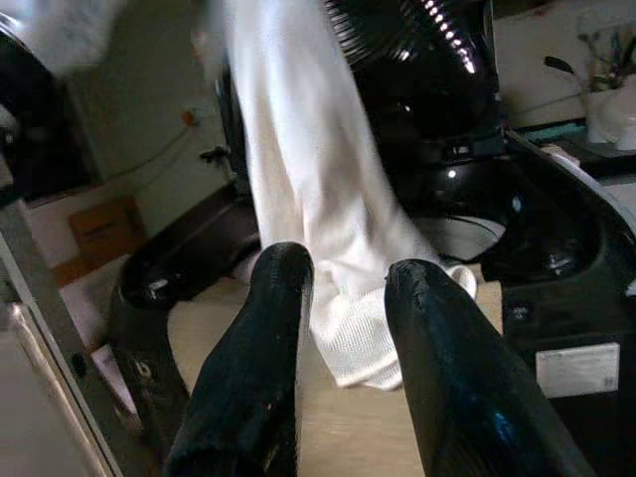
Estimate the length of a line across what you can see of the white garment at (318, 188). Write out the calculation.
Real span: about 12.9 cm
Endpoints: (258, 222), (378, 156)
Span in the image = sqrt((378 - 258)^2 + (222 - 156)^2) = 137 px
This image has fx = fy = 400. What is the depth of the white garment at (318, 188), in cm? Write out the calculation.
Distance from the camera = focal length * real span / span in the image = 400 * 12.9 / 137 = 37.7 cm
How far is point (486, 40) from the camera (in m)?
0.647
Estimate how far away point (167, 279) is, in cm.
56.1
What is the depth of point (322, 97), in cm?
35.5
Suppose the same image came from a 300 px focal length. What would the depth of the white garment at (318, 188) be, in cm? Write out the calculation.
Distance from the camera = focal length * real span / span in the image = 300 * 12.9 / 137 = 28.2 cm
